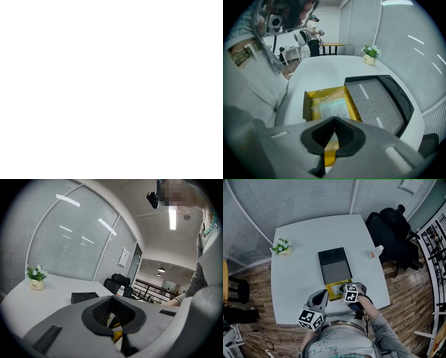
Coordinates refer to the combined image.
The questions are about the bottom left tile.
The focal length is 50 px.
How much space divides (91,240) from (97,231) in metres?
0.203

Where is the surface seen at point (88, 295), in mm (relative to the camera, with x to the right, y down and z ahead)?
(-181, 203, 363)

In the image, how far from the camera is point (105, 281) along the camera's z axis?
0.980 metres

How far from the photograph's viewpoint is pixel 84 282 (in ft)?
2.480

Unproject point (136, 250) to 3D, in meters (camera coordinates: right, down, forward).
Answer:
(1.179, -0.895, 2.349)

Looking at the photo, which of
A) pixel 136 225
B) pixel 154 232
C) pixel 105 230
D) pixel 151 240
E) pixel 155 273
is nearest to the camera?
pixel 105 230

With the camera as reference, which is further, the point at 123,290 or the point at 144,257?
the point at 144,257

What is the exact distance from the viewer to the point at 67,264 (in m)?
0.637

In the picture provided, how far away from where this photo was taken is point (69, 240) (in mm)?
566

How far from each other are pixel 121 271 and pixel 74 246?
50.71 inches

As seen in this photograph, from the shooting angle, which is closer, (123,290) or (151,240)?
(123,290)

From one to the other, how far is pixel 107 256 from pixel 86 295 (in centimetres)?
86.0

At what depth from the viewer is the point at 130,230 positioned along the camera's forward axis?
1390 millimetres

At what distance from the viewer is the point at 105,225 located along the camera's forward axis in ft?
2.828

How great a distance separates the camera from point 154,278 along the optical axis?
4386mm

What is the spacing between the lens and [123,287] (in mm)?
562

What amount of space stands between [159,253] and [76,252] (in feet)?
10.327
